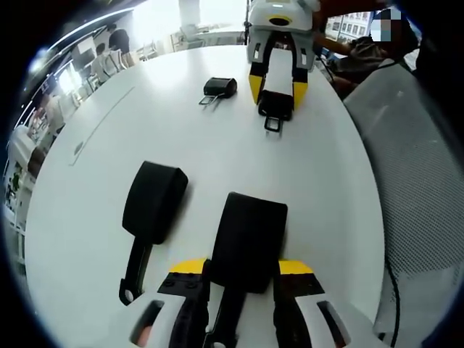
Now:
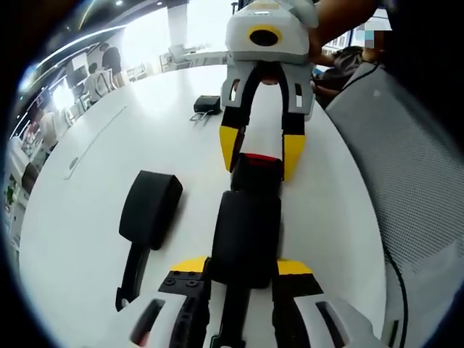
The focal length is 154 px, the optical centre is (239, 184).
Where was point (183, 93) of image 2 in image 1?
[193, 74]
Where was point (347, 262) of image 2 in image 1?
[348, 270]
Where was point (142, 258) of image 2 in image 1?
[145, 252]
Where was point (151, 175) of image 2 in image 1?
[154, 166]
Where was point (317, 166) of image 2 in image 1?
[331, 164]
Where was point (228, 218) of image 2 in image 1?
[233, 221]
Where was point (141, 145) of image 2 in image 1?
[147, 130]
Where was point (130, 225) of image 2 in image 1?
[133, 218]
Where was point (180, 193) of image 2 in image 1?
[185, 186]
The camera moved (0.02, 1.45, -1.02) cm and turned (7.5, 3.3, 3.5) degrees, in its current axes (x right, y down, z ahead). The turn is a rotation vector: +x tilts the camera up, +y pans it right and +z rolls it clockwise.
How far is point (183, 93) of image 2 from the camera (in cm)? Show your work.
Same point in image 1: (193, 74)
Lens distortion: too large to triangulate
Depth by eye ≈ 33.4 cm
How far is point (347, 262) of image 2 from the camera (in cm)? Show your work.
Same point in image 1: (348, 270)
Lens distortion: too large to triangulate
Depth by eye ≈ 11.4 cm
